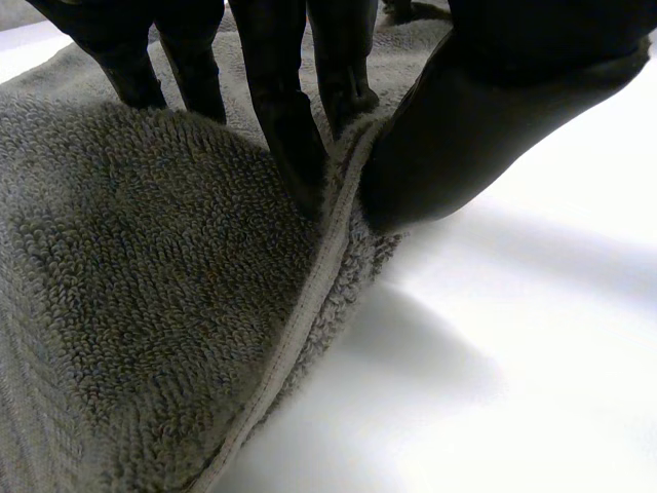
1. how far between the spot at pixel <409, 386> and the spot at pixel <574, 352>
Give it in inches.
Roughly 2.4 inches.
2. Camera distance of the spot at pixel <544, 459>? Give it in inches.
The depth is 5.0 inches.
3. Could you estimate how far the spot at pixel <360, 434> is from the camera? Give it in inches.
It's about 5.3 inches away.
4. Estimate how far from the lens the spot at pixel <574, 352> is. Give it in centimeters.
Roughly 14.4 centimeters from the viewpoint.
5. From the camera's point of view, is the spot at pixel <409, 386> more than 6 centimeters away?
yes
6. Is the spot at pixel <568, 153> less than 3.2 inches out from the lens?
no
